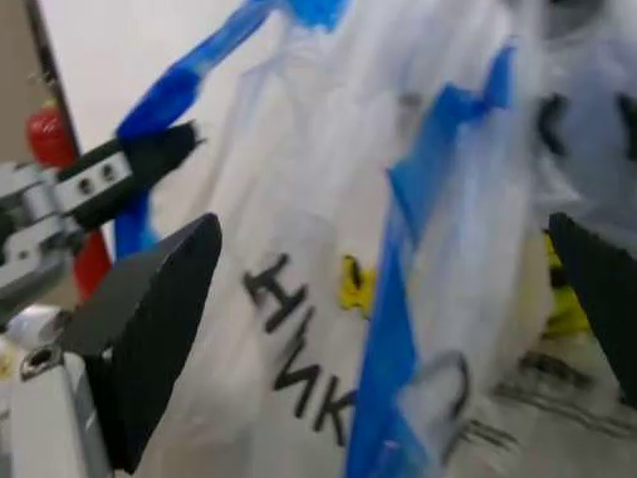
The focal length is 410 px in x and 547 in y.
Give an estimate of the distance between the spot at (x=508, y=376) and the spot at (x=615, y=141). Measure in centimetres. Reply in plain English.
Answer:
My estimate is 15.3cm.
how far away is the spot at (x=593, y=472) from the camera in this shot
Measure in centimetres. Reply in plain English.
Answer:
I'd estimate 29.2cm.
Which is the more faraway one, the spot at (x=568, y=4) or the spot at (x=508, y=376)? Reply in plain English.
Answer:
I'd go with the spot at (x=508, y=376).
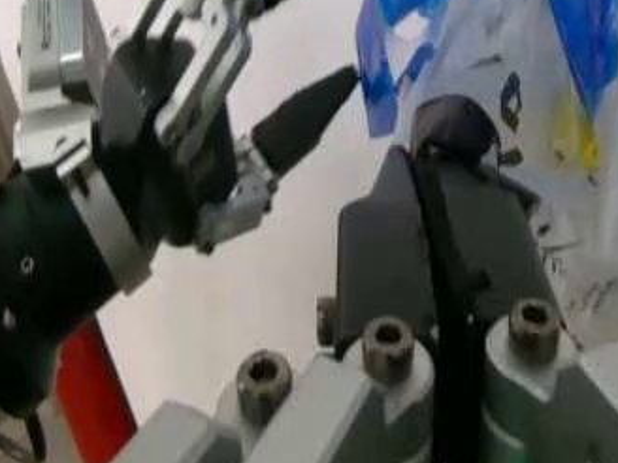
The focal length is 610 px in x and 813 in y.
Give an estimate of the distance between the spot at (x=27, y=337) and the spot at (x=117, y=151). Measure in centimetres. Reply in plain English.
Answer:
My estimate is 5.8cm.
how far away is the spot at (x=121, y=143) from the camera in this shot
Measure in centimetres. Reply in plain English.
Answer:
I'd estimate 22.3cm.
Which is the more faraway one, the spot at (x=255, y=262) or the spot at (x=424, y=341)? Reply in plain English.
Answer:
I'd go with the spot at (x=255, y=262).
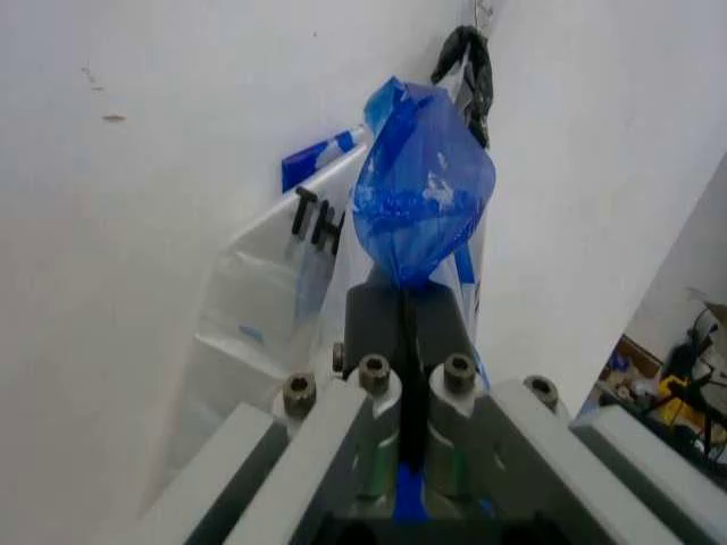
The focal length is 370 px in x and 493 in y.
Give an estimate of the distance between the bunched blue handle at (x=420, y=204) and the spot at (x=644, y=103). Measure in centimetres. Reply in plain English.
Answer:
My estimate is 50.0cm.
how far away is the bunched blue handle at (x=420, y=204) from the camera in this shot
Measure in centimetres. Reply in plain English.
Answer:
I'd estimate 11.8cm.
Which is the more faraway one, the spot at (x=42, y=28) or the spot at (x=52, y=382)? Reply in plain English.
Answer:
I'd go with the spot at (x=52, y=382).
